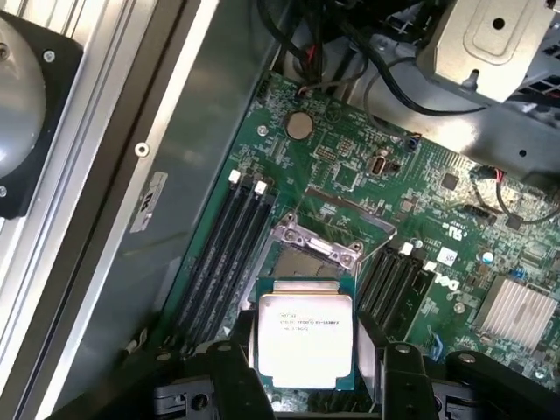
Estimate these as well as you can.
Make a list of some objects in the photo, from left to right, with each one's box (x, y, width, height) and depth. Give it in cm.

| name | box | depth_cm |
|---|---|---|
| green motherboard | [164, 74, 396, 314] | 26.4 |
| black memory slot | [174, 184, 64, 141] | 26.4 |
| black memory slot | [177, 183, 74, 148] | 27.0 |
| black memory slot | [187, 196, 73, 149] | 26.8 |
| black memory slot | [203, 195, 73, 146] | 26.6 |
| black cable | [256, 0, 51, 68] | 20.2 |
| metal CPU socket | [257, 285, 97, 103] | 13.6 |
| silver metal bracket | [272, 213, 91, 58] | 26.0 |
| black memory slot | [358, 248, 30, 63] | 26.6 |
| black memory slot | [379, 257, 41, 74] | 26.4 |
| silver heatsink | [476, 277, 81, 72] | 25.7 |
| black cable | [507, 94, 53, 14] | 23.7 |

